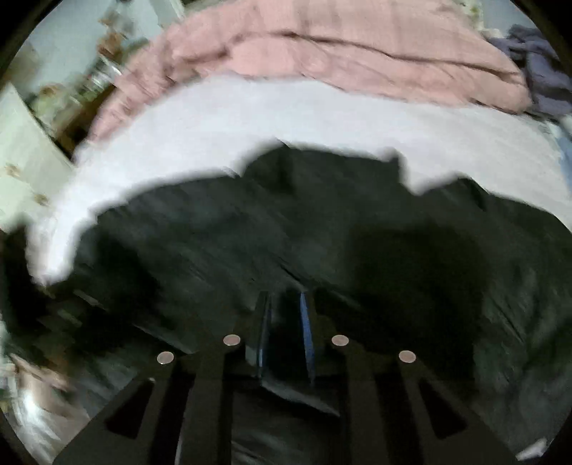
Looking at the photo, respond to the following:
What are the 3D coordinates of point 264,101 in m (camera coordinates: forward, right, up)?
(0.343, -0.039, 0.257)

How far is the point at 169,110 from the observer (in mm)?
462

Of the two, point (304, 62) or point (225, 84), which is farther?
point (225, 84)

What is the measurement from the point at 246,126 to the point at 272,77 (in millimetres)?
190

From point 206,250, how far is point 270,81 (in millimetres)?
420

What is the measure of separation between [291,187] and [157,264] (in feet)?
0.446

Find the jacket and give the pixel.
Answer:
(357, 221)

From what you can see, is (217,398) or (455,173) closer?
(217,398)

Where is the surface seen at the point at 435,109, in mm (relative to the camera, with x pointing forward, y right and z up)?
(246, 245, 213)

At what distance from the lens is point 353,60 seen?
0.277 meters

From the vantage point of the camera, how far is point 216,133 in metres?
0.323

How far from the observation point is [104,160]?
0.452m

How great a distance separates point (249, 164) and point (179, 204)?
0.264 feet

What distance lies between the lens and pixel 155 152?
35.1 centimetres

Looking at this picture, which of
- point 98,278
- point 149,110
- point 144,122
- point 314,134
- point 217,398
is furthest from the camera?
point 149,110

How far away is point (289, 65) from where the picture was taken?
0.349 m

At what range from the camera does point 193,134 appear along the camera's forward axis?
1.129 feet

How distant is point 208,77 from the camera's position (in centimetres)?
52.6
